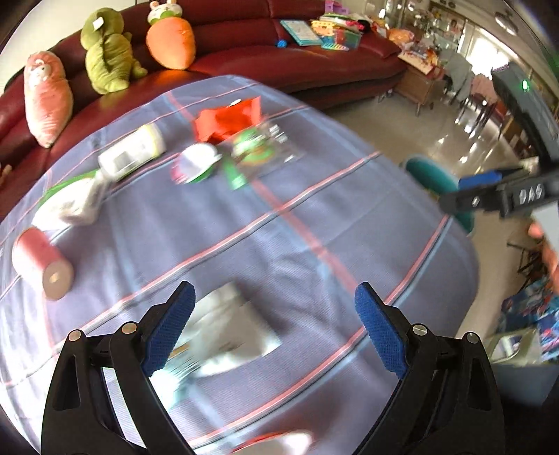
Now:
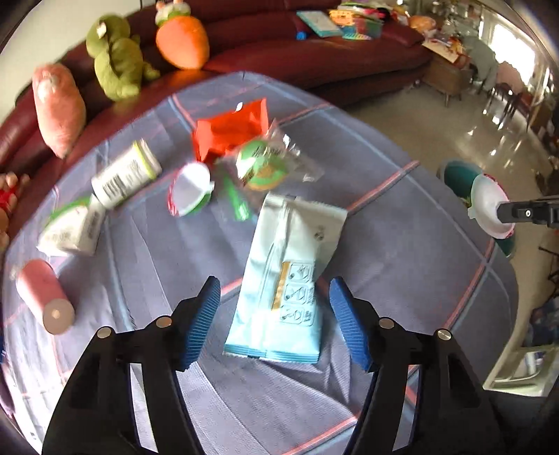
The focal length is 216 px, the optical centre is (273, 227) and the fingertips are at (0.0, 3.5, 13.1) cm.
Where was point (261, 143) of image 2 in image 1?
[255, 130]
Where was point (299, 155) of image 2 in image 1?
[284, 142]
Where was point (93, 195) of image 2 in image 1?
[98, 169]
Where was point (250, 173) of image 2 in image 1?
[246, 152]
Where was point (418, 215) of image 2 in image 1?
[379, 190]
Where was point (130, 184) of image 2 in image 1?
[136, 160]
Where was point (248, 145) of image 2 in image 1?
[243, 132]
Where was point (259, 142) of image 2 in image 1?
[253, 130]
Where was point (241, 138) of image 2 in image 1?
[237, 126]
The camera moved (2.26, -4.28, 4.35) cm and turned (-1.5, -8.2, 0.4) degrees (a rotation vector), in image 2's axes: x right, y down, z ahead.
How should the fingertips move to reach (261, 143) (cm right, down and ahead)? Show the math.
Match in image 1: (255, 130)
Lens distortion: small
With the camera's turn undone = (255, 130) rotated by (1.5, 8.2, -0.4) degrees = (285, 123)
Shift in x = 285 − 261 = 24 px
Pixels from centre = 285 − 273 = 12 px
Depth = (focal length × move right − pixels from centre × move ahead) ÷ shift = (216 × 2.26 − 12 × 4.35) ÷ 24 = (488.16 − 52.2) ÷ 24 = 435.96 ÷ 24 = 18.2 cm
Right of the camera ≈ -1.0 cm
Down from the camera ≈ -7.5 cm
Offset = (right, down, depth) − fingertips = (-1.0, -7.5, 18.2) − (0.0, 3.5, 13.1) = (-1.0, -11.0, 5.1) cm
If I closed now, would that point be between the fingertips? no
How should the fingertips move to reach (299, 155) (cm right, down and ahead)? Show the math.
Match in image 1: (284, 142)
Lens distortion: too large to triangulate
Depth by eye ≈ 19.7 cm
Right of the camera ≈ 2.5 cm
Down from the camera ≈ -6.8 cm
Offset = (right, down, depth) − fingertips = (2.5, -6.8, 19.7) − (0.0, 3.5, 13.1) = (2.5, -10.3, 6.6) cm
If I closed now, would that point be between the fingertips? no
